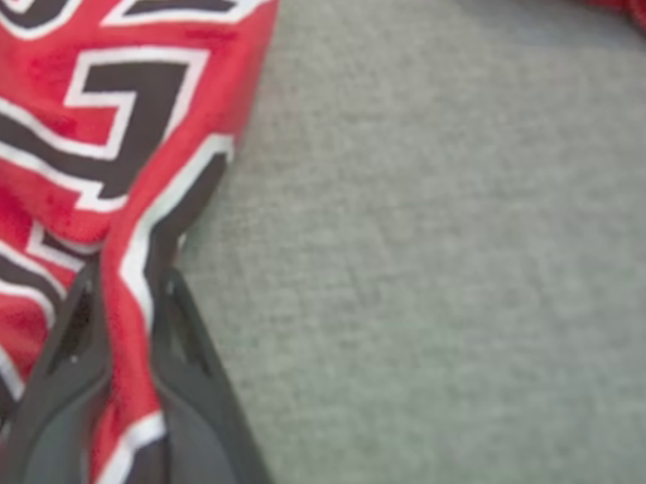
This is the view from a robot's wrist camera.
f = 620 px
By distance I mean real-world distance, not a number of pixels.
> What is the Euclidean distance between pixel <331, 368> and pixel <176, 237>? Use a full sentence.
Measured point to point, pixel <331, 368> and pixel <176, 237> are 3.0 cm apart.
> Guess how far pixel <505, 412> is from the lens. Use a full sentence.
Seen from the camera, pixel <505, 412> lies at a depth of 9.7 cm.
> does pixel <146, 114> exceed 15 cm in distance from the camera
No.
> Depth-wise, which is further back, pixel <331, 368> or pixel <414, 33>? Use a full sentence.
Of the two, pixel <331, 368> and pixel <414, 33>, the farther is pixel <414, 33>.
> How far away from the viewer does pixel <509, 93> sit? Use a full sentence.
The image puts pixel <509, 93> at a depth of 13.1 cm.
